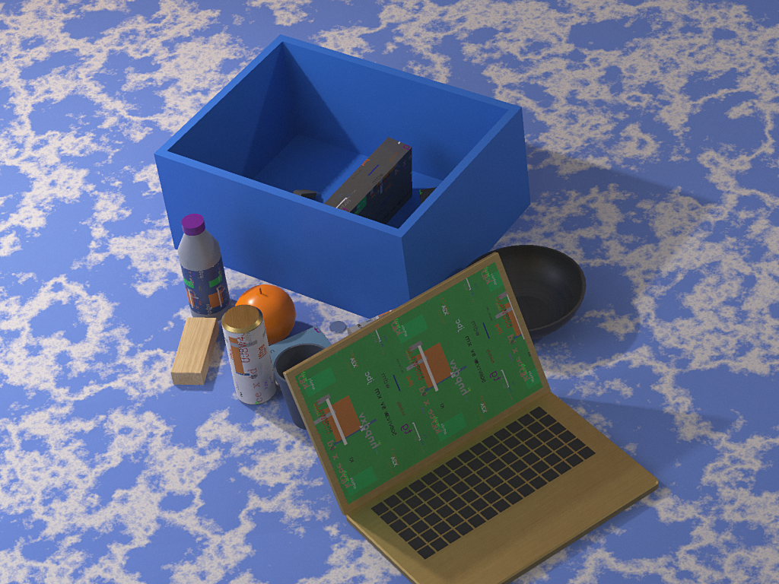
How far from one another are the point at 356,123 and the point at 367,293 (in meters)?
0.35

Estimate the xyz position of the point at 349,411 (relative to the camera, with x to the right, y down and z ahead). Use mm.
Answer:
(-48, 145, 2990)

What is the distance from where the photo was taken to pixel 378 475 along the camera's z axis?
9.906 feet

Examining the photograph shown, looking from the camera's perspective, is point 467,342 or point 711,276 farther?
point 711,276

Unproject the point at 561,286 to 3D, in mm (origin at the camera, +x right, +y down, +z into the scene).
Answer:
(227, -8, 3266)

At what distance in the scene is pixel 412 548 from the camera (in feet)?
9.68

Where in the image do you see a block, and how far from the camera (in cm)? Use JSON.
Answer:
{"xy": [195, 351], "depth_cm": 323.9}

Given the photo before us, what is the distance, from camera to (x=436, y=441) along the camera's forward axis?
3054 mm

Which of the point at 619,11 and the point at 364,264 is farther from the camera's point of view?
the point at 619,11

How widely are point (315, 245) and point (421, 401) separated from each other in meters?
0.32

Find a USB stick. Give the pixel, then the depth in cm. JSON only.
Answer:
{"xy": [306, 193], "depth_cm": 345.4}

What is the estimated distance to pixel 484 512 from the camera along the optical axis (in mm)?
2979

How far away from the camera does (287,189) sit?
350.4 centimetres

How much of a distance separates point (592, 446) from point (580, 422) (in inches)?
1.81

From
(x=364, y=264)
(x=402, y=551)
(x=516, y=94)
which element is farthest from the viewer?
(x=516, y=94)

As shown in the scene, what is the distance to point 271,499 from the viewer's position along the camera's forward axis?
3054 mm

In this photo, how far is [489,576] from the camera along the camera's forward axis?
114.32 inches

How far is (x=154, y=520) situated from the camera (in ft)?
10.00

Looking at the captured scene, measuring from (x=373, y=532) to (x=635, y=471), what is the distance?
0.33 m
